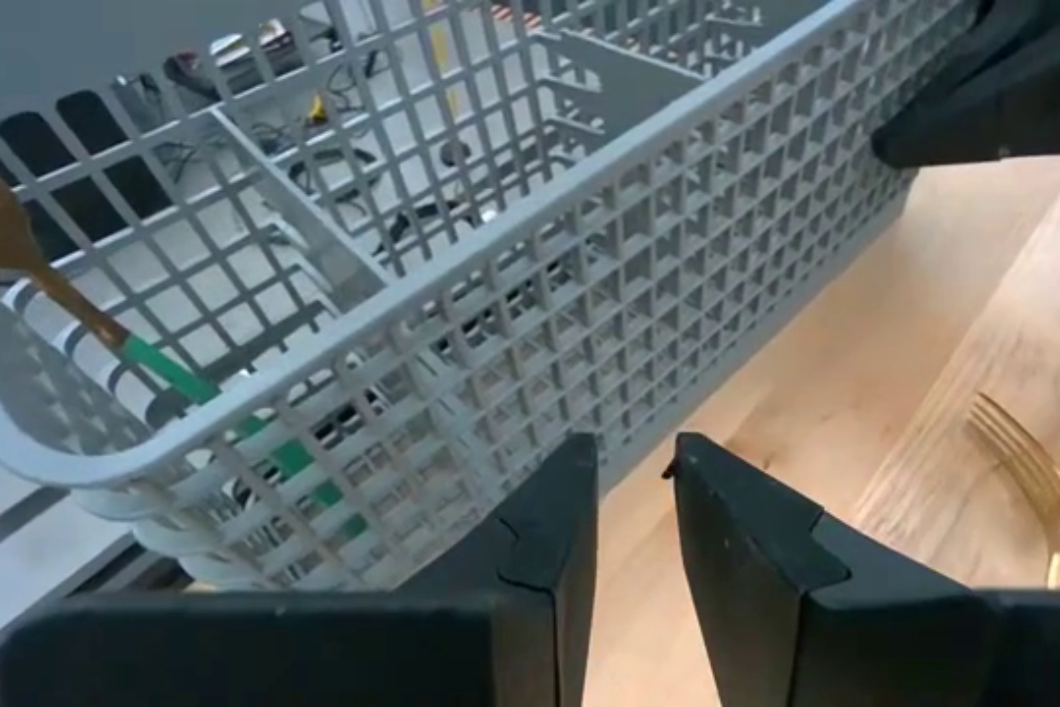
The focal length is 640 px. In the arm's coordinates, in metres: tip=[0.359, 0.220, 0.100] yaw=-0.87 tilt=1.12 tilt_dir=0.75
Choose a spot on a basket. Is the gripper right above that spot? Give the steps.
Basket: pixel (466, 264)
Where the gripper would land: (652, 671)
Gap right in the picture ≈ -0.028 m
Gap up in the picture ≈ 0.033 m
Picture right, in the arm's axes = (cos(yaw), sin(yaw)) = (cos(-0.87), sin(-0.87)) = (0.645, -0.764)
Picture up, in the arm's axes = (-sin(yaw), cos(yaw)) = (0.764, 0.645)
Move = gap right × picture right + gap up × picture up = -0.028 × (0.645, -0.764) + 0.033 × (0.764, 0.645) = (0.007, 0.043) m
Goal = tip + move = (0.359, 0.220) + (0.007, 0.043) = (0.366, 0.263) m
Distance to move = √(0.007² + 0.043²) = 0.044 m
Lined up (within 0.02 m)? 0.044 ≥ 0.02, so no
